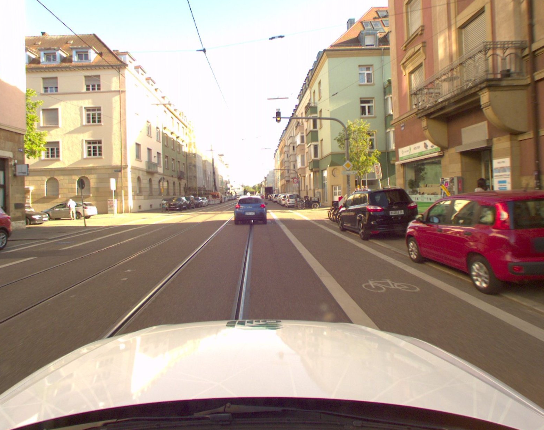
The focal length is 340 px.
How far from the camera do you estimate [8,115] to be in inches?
627

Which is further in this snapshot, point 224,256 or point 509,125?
point 509,125

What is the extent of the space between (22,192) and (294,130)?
50.1 meters

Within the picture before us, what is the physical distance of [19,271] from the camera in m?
7.41

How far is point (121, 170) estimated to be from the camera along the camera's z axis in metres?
32.1

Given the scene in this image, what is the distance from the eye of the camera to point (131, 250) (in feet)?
32.3

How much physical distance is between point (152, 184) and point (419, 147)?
1276 inches

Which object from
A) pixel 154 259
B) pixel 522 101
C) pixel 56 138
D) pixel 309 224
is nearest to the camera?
pixel 154 259

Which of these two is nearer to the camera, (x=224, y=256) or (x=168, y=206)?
(x=224, y=256)

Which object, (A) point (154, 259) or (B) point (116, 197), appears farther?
(B) point (116, 197)

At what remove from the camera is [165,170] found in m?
46.0

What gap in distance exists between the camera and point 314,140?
39106 mm

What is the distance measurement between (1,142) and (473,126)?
20.5 meters

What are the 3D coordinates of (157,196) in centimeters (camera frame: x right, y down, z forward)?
(-1463, -233, 4187)

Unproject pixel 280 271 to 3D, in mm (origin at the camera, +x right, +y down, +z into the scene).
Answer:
(141, 1097, 6822)

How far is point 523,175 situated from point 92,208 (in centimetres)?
2825

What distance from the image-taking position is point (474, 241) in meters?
5.61

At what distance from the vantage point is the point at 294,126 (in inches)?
2423

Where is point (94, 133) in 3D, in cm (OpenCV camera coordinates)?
(-1767, -790, 3176)

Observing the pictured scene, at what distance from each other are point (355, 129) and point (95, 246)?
27.6m

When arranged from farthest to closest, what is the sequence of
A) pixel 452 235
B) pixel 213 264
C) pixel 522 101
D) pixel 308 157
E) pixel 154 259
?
pixel 308 157, pixel 522 101, pixel 154 259, pixel 213 264, pixel 452 235

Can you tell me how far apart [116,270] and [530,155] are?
11008 millimetres

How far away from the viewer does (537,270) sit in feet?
16.7
